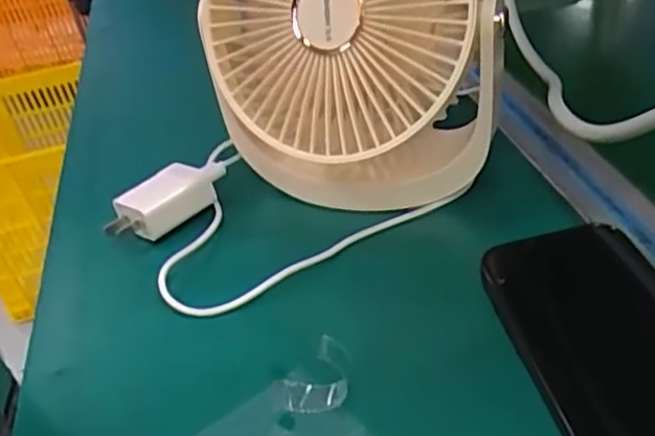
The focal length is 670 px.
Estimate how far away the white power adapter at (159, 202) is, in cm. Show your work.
Opposite edges: (113, 232), (222, 164)
Actual size ~ 7.8 cm
Size in pixels = sqrt((222 - 113)**2 + (232 - 164)**2) = 128 px
Depth = focal length * actual size / size in pixels = 670 * 7.8 / 128 = 40.8 cm
